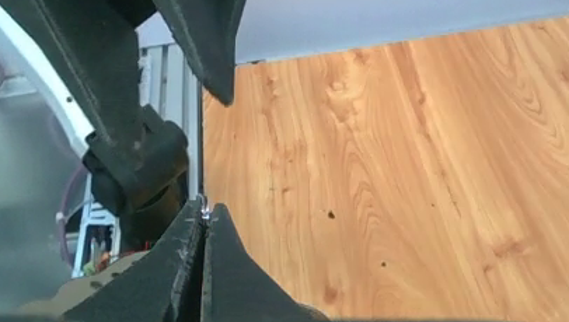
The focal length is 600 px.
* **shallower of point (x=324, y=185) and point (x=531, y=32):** point (x=324, y=185)
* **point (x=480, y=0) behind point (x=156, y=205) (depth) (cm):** 28.1
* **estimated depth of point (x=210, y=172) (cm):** 66.9
